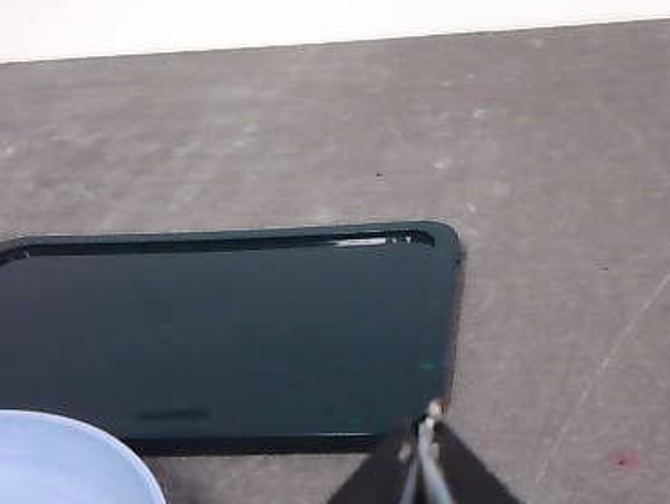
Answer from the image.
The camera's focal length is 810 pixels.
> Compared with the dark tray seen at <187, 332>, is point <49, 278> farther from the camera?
yes
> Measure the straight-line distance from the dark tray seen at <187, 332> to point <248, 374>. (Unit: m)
0.046 m
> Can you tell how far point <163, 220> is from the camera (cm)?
48.6 cm
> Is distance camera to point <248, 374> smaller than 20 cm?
no
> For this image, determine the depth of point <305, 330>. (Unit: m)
0.362 m
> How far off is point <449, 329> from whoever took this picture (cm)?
34.8 cm
